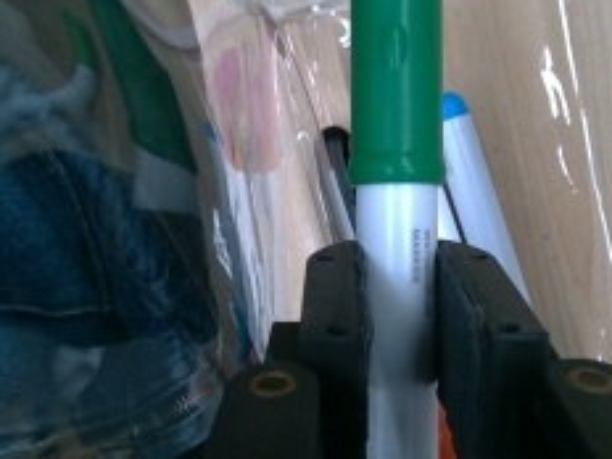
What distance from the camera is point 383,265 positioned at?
0.11 meters

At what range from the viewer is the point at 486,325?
0.08m

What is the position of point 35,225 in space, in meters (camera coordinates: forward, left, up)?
(0.229, 0.104, 0.001)

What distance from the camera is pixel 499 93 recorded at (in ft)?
0.66

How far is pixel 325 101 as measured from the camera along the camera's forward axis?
8.46 inches

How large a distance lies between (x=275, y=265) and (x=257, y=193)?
2.8 cm

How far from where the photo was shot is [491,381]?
76mm

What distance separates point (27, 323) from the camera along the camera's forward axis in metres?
0.22

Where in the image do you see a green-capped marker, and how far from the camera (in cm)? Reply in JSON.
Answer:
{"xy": [397, 130], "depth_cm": 10.6}

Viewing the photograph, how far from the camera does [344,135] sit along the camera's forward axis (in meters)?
0.20

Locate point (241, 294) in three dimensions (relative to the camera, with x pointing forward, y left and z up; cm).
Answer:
(23.1, 2.5, -2.6)

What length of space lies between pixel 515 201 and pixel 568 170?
0.02m

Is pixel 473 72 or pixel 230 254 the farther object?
pixel 230 254

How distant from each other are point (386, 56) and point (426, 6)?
0.01 metres

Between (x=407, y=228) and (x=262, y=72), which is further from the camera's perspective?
(x=262, y=72)

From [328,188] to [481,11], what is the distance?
8.3cm

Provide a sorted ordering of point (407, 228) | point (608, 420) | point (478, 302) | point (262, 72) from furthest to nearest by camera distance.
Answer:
point (262, 72) > point (407, 228) > point (478, 302) > point (608, 420)

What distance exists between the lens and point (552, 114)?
19.9 centimetres
